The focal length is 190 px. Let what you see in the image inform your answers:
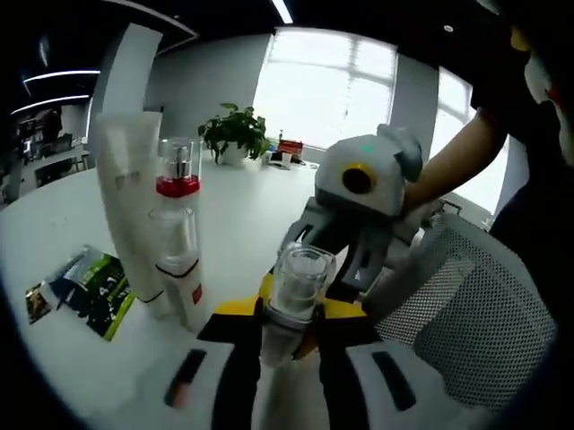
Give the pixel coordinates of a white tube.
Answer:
(126, 202)

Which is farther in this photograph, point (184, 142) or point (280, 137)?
point (280, 137)

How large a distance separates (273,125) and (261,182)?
1.917 m

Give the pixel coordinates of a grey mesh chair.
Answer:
[471,313]

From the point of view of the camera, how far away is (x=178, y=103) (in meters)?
2.297

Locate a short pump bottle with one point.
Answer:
(178,260)

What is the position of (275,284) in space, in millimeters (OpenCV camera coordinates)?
(-8, 38, 97)

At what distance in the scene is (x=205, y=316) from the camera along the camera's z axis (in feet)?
0.529

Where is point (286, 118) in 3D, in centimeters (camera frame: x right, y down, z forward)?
(-5.6, -124.9, 224.9)

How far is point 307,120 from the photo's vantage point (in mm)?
2213

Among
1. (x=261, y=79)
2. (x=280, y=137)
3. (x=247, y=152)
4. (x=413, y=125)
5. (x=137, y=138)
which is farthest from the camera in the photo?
(x=261, y=79)

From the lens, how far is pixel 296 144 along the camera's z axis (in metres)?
1.601

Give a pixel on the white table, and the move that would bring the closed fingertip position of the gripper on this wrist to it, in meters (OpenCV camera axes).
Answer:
(242, 210), offset (-0.109, -0.059, 0.306)

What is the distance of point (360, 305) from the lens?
23.1 cm

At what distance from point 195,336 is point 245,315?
4.18 inches

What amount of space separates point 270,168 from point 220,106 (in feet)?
6.596

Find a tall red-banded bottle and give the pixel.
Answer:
[178,179]

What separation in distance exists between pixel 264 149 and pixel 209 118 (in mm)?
1992

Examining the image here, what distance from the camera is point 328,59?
6.070 feet

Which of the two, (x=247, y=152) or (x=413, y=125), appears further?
(x=413, y=125)

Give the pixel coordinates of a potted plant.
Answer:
(235, 134)

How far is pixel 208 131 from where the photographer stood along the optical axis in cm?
85.4

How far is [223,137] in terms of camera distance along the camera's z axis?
83.2 cm
